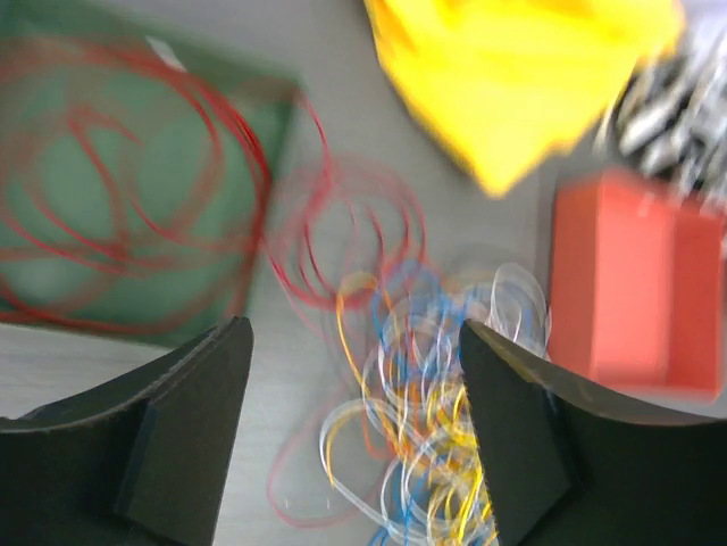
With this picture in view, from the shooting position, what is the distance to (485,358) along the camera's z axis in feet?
0.39

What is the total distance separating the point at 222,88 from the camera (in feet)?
1.09

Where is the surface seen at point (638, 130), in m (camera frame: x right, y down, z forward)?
(0.296, -0.157, 0.477)

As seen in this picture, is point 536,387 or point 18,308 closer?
point 536,387

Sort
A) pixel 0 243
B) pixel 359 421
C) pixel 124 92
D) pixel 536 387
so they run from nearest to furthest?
pixel 536 387, pixel 0 243, pixel 124 92, pixel 359 421

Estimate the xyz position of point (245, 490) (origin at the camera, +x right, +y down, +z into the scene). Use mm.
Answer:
(-90, 164, 338)

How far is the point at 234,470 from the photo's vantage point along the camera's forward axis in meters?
0.34

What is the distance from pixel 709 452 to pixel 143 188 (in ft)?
1.14

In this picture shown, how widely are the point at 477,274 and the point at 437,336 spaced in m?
0.07

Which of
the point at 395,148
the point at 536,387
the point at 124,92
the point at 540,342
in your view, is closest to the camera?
the point at 536,387

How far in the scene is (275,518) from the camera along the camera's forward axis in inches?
13.56

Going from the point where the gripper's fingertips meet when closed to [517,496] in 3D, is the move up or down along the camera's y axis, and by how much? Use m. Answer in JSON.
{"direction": "down", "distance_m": 0.029}

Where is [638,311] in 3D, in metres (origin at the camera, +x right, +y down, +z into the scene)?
(0.311, 0.040, 0.501)

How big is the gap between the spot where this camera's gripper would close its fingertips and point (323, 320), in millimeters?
220

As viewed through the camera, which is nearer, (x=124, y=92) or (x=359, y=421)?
(x=124, y=92)

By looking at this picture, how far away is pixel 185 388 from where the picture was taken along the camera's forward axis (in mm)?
93

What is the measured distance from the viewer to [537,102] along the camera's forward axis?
39.7cm

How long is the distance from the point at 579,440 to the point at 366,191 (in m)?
0.33

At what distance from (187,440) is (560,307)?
16.14 inches

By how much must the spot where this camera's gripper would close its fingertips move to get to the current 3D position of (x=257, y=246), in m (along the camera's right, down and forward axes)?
(-0.080, -0.041, 0.199)

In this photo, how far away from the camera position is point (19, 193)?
29.3 centimetres

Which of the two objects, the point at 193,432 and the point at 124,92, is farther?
the point at 124,92

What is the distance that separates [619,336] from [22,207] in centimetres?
55.6

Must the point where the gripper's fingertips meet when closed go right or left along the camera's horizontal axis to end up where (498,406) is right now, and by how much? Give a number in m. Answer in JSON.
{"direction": "right", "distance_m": 0.036}

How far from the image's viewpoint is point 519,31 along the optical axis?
363 mm

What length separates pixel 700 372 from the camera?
1.547ft

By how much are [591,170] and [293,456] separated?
0.42m
